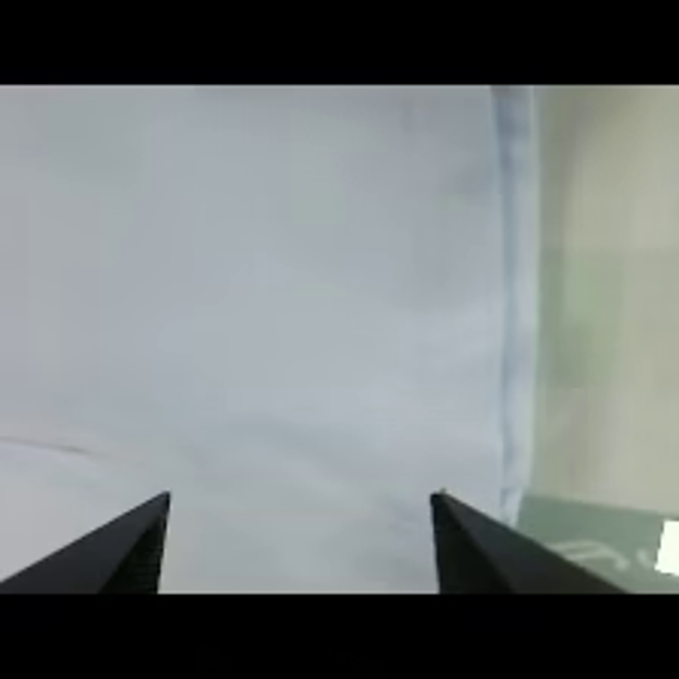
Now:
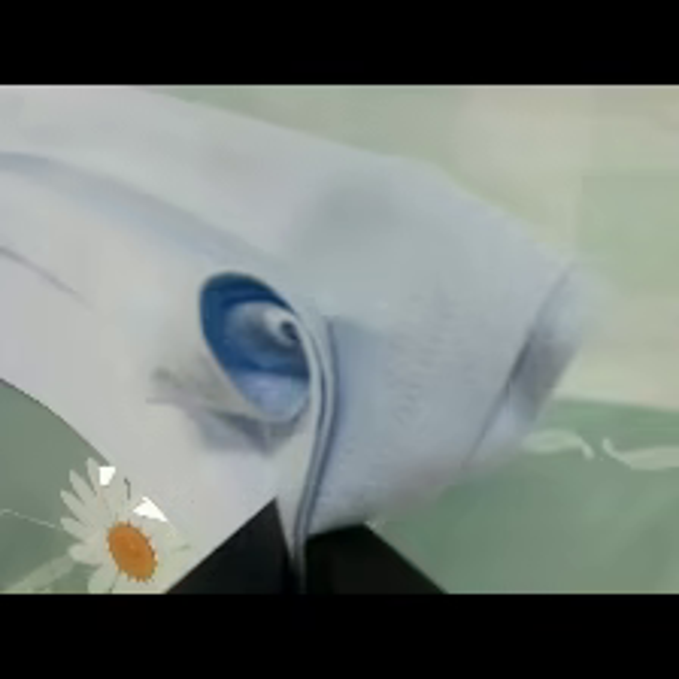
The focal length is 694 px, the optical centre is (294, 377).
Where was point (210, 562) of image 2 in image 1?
on the gripper
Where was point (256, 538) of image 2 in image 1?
on the gripper
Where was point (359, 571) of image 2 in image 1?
on the gripper
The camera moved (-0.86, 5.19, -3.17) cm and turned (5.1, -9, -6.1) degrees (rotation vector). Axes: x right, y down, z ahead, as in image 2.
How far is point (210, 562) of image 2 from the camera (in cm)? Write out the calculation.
Same point in image 1: it moves with the camera, so can't triangulate
Estimated depth ≈ 14.5 cm
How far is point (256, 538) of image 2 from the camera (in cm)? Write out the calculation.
Same point in image 1: it moves with the camera, so can't triangulate
Estimated depth ≈ 15.9 cm
